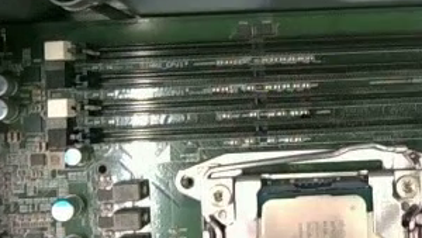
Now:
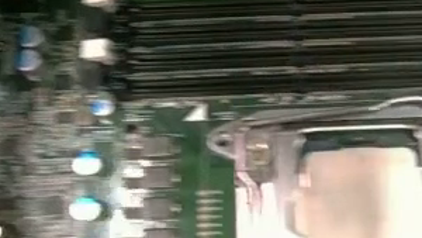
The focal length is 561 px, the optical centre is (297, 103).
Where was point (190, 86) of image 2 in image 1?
[156, 131]
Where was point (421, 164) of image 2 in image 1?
[372, 209]
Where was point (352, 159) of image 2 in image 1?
[307, 205]
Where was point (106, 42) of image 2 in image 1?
[69, 102]
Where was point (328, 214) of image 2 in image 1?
out of view
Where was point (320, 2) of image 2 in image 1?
[281, 42]
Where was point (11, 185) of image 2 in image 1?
out of view
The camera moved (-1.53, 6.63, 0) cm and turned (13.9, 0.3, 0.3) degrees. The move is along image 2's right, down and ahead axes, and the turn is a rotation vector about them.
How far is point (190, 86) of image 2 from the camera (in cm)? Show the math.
In image 1: (156, 131)
Lens distortion: small
With the camera's turn undone = (156, 131) rotated by (-13.9, -0.3, -0.3) degrees = (147, 273)
Disparity in y = 273 - 86 = 187 px
Pixels from centre = 273 - 103 = 170 px
Depth = (focal length · move down - pixels from centre · move ahead) / disparity = (561 · 6.63 - 170 · 0) / 187 = (3719.43 - 0) / 187 = 3719.43 / 187 = 19.9 cm
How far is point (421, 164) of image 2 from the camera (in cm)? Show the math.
In image 1: (372, 209)
Lens distortion: small
With the camera's turn undone = (372, 209) rotated by (-13.9, -0.3, -0.3) degrees = (376, 359)
Disparity in y = 359 - 164 = 195 px
Pixels from centre = 359 - 103 = 256 px
Depth = (focal length · move down - pixels from centre · move ahead) / disparity = (561 · 6.63 - 256 · 0) / 195 = (3719.43 - 0) / 195 = 3719.43 / 195 = 19.1 cm
